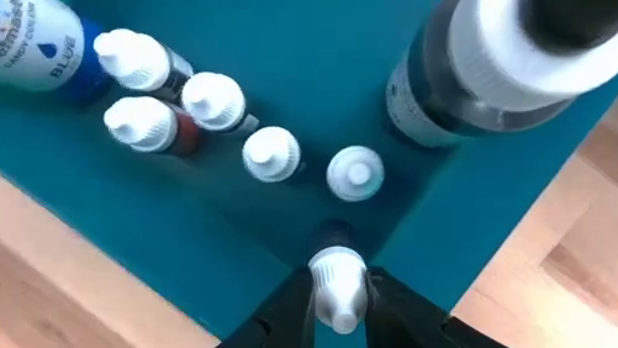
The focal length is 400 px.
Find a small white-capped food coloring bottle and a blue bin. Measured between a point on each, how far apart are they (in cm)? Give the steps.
Small white-capped food coloring bottle: pixel (337, 286), depth ≈ 9.6 cm
Blue bin: pixel (149, 237), depth ≈ 12.9 cm
Offset in the image plane ≈ 5.8 cm
Depth offset = 12.9 − 9.6 = 3.3 cm
Total distance = √(offset in the image plane² + depth offset²) = √(5.8² + 3.3²) = 6.7 cm
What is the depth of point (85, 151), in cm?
14.6
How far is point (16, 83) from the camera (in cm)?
12.8
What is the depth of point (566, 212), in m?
0.157
